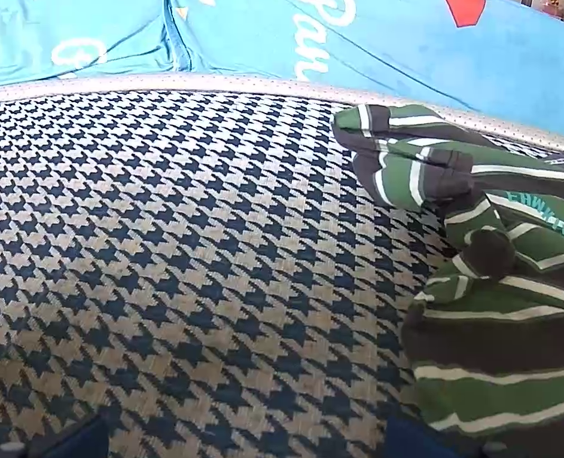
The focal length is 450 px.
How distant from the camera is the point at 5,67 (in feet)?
1.64

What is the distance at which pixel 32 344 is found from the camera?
0.20 metres

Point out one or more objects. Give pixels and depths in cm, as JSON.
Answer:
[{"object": "blue printed cloth", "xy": [255, 23], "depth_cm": 48.7}]

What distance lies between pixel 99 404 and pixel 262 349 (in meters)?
0.08

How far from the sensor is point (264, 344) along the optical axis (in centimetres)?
21.7

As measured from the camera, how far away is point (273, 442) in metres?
0.17

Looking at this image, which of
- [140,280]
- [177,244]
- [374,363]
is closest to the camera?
[374,363]

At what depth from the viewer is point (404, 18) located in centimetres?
47.7

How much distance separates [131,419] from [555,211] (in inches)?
13.93

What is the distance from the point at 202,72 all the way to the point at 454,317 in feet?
1.32

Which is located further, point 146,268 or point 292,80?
point 292,80

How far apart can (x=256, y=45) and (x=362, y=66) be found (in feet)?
0.41

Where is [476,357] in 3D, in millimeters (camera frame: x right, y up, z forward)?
(103, -63, 211)

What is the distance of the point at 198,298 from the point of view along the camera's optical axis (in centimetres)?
23.9

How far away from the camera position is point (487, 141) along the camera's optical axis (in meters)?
0.40

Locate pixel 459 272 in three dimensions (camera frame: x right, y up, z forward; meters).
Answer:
(0.105, -0.023, 0.250)

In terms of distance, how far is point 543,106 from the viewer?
493mm

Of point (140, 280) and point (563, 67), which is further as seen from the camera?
point (563, 67)
